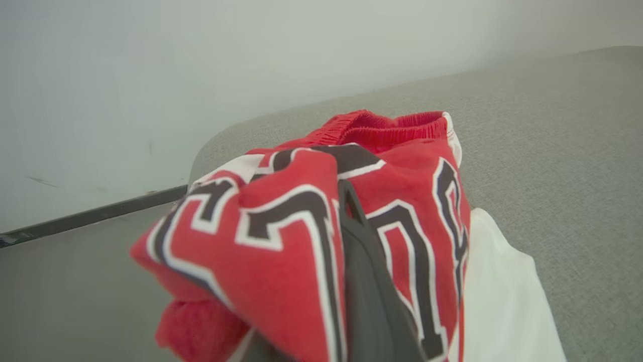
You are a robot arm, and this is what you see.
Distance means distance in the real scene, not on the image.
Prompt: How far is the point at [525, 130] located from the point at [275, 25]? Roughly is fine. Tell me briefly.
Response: Straight line: 499 millimeters.

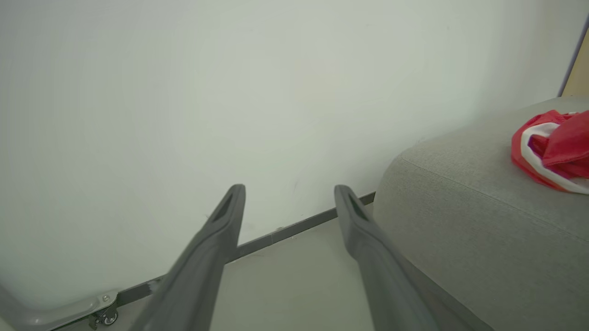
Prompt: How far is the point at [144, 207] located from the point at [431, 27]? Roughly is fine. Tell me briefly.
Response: Straight line: 1044 millimeters.

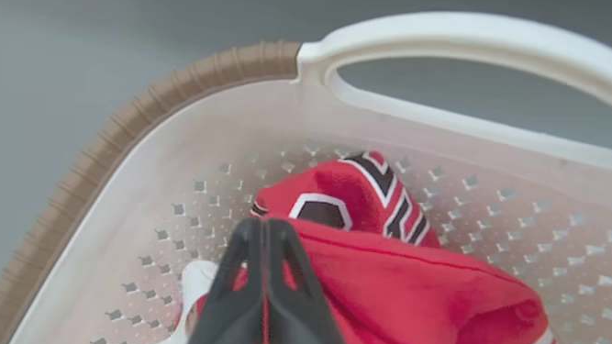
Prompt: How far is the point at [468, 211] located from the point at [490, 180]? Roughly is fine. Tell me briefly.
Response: Straight line: 22 millimeters.

